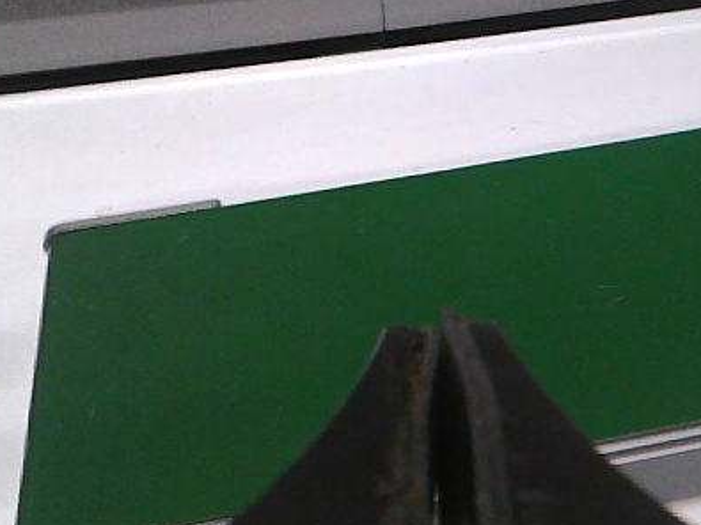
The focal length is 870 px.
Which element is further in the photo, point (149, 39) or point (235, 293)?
point (149, 39)

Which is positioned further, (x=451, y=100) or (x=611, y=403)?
(x=451, y=100)

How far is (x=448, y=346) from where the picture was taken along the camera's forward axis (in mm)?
114

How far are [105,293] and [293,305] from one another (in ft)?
0.267

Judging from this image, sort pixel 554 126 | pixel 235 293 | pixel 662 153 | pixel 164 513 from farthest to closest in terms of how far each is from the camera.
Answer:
1. pixel 554 126
2. pixel 662 153
3. pixel 235 293
4. pixel 164 513

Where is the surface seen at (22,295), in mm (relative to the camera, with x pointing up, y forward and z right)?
(-16, 476, -169)

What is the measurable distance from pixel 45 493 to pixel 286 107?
0.948 ft

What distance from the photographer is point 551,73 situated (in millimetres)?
553

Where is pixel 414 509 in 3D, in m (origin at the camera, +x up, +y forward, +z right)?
(-0.021, 0.077, 0.006)

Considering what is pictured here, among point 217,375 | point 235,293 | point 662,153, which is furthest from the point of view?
point 662,153

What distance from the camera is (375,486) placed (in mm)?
78

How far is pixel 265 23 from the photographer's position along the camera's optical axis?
0.563 metres

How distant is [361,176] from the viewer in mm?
510

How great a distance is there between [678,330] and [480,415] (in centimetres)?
28.7

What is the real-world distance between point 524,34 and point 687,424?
331 millimetres

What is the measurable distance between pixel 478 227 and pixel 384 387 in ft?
0.984

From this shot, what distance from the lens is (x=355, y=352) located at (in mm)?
361

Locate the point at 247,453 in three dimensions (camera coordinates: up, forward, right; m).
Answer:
(-0.071, 0.339, -0.038)

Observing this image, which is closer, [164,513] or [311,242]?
[164,513]

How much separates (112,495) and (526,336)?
0.548ft

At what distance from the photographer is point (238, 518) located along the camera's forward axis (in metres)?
0.073

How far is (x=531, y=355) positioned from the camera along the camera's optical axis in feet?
1.156

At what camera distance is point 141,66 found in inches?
22.85
